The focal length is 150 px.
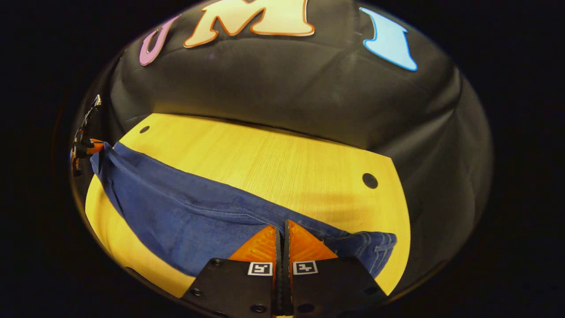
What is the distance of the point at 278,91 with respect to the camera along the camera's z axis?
0.26m

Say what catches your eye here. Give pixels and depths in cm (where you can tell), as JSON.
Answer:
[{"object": "table", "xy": [273, 163], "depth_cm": 30.0}, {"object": "jeans", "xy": [176, 207]}, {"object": "waist", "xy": [374, 247]}]

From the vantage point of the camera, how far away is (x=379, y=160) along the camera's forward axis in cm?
39.9

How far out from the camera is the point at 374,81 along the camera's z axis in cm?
18.6

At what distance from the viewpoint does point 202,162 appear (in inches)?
10.06

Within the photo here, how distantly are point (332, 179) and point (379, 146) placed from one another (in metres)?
0.24

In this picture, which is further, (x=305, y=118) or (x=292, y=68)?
(x=305, y=118)

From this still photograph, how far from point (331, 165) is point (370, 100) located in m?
0.20

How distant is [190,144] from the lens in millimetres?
282

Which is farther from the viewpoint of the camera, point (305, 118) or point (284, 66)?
point (305, 118)

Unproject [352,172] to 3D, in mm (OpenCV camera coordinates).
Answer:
(179, 30, 335)

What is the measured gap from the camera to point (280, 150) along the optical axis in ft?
1.08

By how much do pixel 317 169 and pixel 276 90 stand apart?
0.21 m

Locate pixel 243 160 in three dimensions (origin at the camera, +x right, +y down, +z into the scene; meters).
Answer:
(-0.082, -0.005, 0.284)

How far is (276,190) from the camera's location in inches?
10.04

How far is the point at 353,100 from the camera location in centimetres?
24.7
